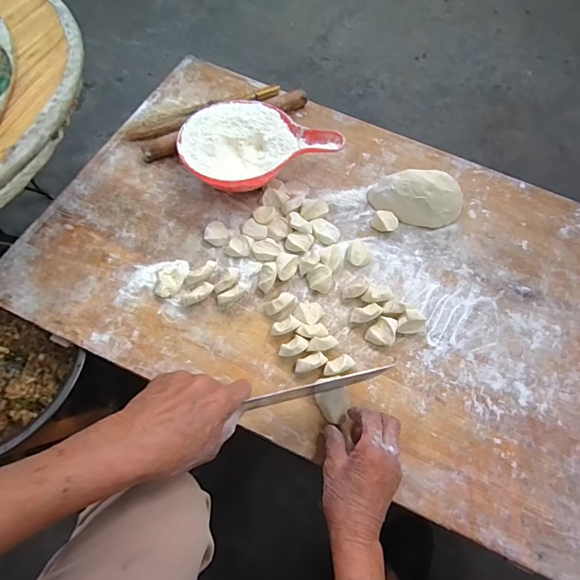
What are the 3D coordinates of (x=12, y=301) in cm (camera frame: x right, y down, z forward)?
(-36.9, 1.6, 55.5)

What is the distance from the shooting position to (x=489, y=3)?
1.45 m

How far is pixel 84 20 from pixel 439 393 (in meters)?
1.50

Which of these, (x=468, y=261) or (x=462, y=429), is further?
(x=468, y=261)

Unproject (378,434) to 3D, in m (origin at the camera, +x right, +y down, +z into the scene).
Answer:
(0.092, 0.149, 0.409)

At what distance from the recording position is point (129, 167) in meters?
0.64

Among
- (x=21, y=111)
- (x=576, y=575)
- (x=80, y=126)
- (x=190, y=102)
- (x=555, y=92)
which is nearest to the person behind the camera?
(x=576, y=575)

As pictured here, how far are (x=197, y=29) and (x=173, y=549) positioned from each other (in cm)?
142.6

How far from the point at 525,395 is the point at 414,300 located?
0.605 feet

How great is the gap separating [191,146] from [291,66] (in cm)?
85.3

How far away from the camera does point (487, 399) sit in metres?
0.49

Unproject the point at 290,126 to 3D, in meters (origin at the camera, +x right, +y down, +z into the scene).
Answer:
(0.002, -0.247, 0.597)

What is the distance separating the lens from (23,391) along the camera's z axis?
581 mm

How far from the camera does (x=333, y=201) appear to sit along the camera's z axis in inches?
24.38

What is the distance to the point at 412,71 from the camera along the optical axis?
1.27m

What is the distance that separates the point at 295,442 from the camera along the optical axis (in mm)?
478

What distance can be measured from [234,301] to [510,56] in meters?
1.40

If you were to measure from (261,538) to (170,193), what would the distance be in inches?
24.41

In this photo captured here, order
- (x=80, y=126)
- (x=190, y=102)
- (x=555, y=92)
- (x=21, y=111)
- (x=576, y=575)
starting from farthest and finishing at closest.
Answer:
(x=555, y=92) → (x=80, y=126) → (x=190, y=102) → (x=21, y=111) → (x=576, y=575)

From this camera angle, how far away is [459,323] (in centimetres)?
53.8

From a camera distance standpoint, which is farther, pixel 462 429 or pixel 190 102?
pixel 190 102

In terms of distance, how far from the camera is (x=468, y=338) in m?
0.53

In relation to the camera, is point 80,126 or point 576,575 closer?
point 576,575
